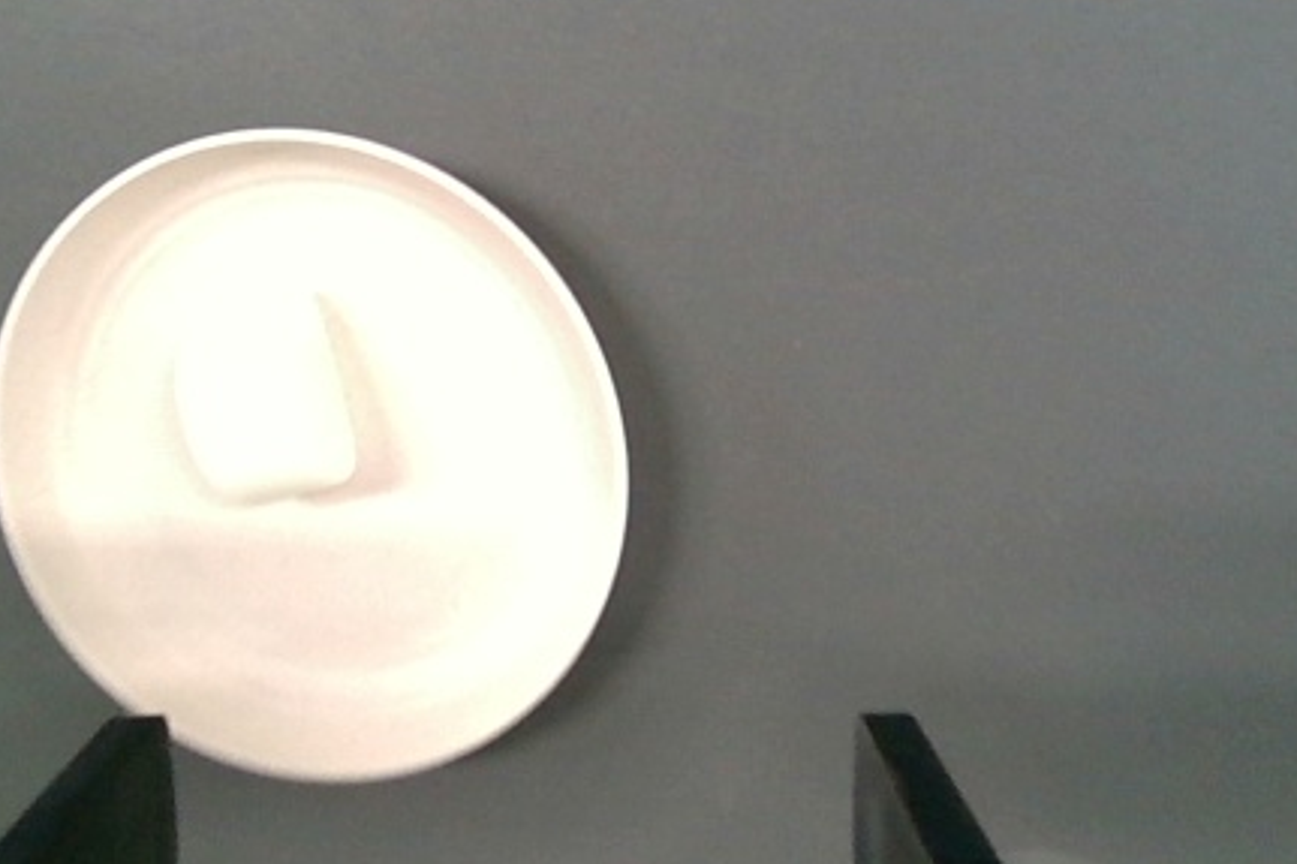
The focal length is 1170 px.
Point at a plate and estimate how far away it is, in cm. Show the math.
Location: (308, 444)
Edge pixels: (306, 130), (306, 778)
Size in pixels = 778 - 130 = 648 px
Physical size ≈ 19.4 cm
Distance from the camera = focal length * physical size / size in pixels = 1170 * 19.4 / 648 = 35.0 cm
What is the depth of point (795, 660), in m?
0.35
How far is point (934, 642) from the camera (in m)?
0.34
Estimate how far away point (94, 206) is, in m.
0.33
